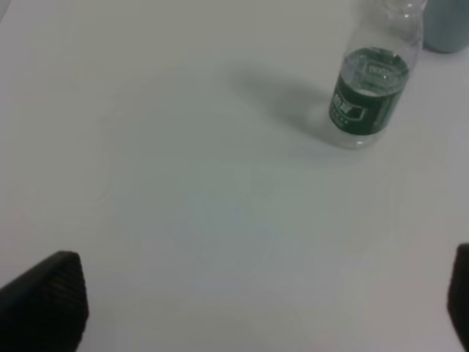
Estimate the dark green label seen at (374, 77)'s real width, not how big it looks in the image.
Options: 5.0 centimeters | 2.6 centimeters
5.0 centimeters
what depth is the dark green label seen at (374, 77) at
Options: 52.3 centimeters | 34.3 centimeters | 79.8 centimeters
34.3 centimeters
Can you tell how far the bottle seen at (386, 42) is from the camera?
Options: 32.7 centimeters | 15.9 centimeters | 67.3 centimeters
32.7 centimeters
